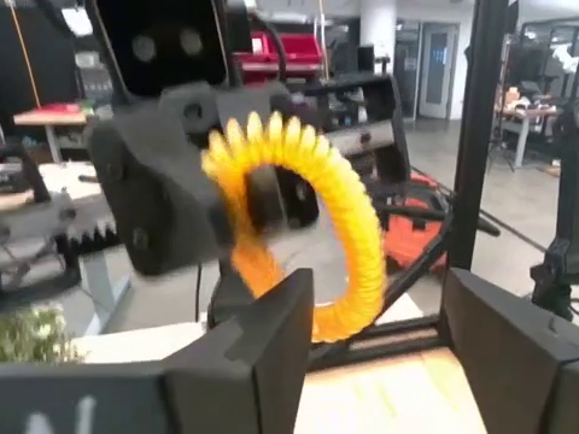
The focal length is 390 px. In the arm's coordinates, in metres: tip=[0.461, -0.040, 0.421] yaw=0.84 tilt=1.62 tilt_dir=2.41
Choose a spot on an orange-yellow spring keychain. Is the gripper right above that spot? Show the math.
Orange-yellow spring keychain: pixel (286, 145)
Where the gripper would land: (383, 288)
Offset right in the picture ≈ -0.025 m
Offset up in the picture ≈ -0.006 m (measured parallel to the ground, though from here the point appears above the landing spot)
Picture right, in the arm's axes = (cos(yaw), sin(yaw)) = (cos(0.84), sin(0.84)) = (0.667, 0.745)
Picture up, in the arm's axes = (-sin(yaw), cos(yaw)) = (-0.745, 0.667)
Move = offset right × picture right + offset up × picture up = -0.025 × (0.667, 0.745) + (-0.006) × (-0.745, 0.667) = (-0.012, -0.023) m
Target = tip + move = (0.461, -0.040) + (-0.012, -0.023) = (0.449, -0.063) m
Distance to move = √((-0.012)² + (-0.023)²) = 0.026 m
Lined up (within 0.02 m)? 0.026 ≥ 0.02, so no
